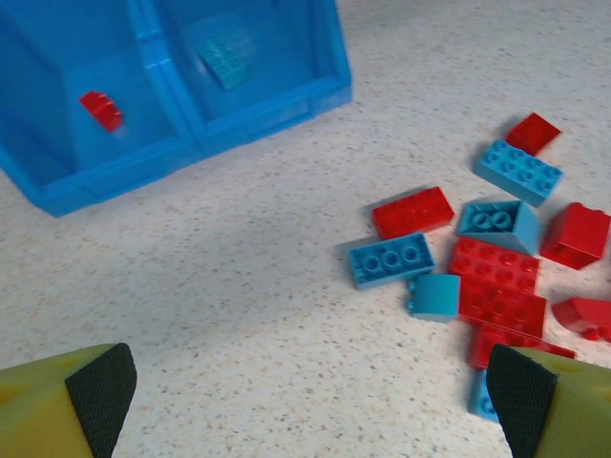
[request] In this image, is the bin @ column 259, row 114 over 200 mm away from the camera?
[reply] Yes
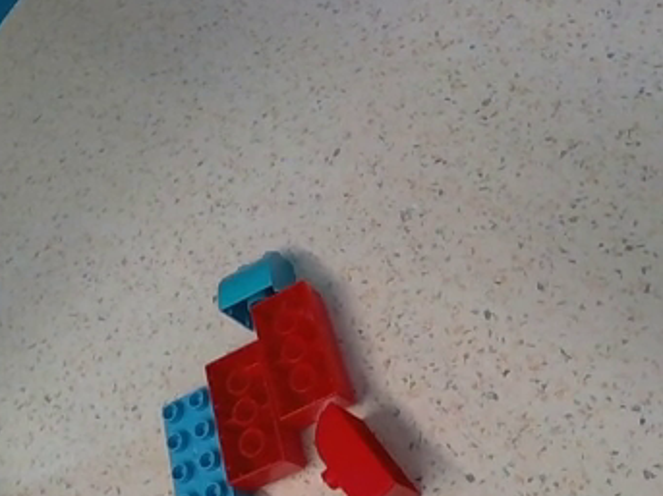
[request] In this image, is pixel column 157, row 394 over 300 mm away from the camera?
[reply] Yes
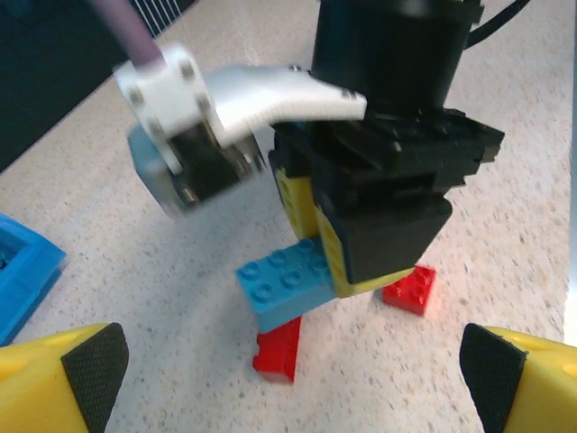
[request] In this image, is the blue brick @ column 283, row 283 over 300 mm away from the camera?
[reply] No
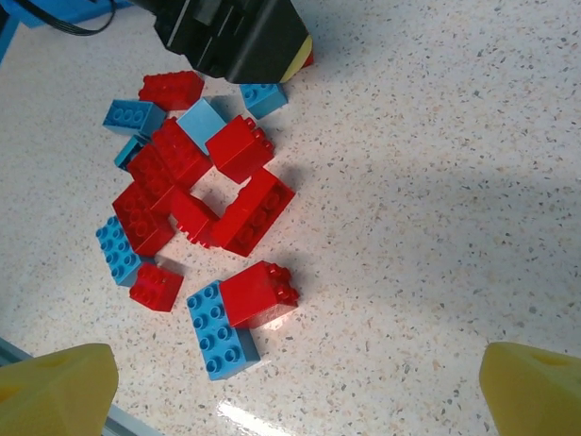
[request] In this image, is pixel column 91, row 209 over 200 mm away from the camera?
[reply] Yes
